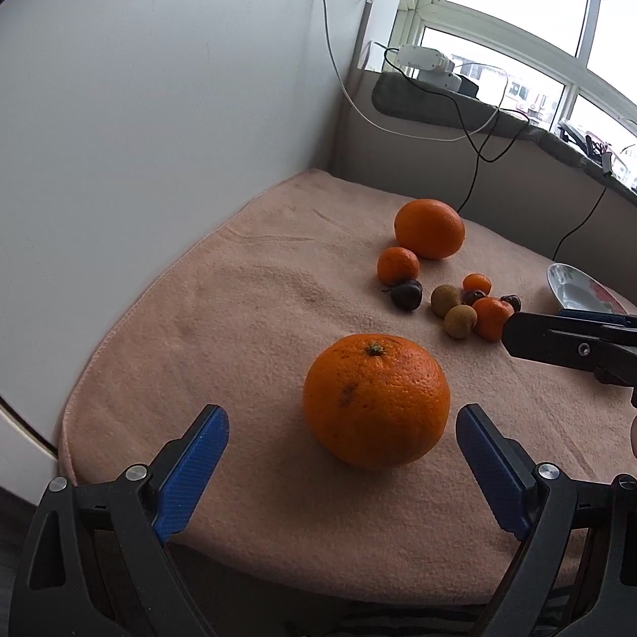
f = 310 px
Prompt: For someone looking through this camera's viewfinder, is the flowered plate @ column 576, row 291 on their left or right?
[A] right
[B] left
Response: [A] right

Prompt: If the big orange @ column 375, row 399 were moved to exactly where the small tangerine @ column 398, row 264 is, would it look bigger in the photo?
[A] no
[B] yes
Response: [A] no

